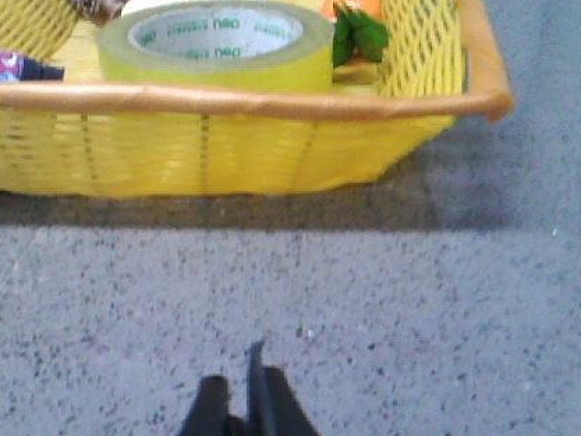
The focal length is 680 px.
the basket located at column 140, row 142 camera range - 26.5 cm.
d(point column 514, row 227, the basket located at column 140, row 142) - 15.4 cm.
camera range to point column 29, row 371 - 21.2 cm.
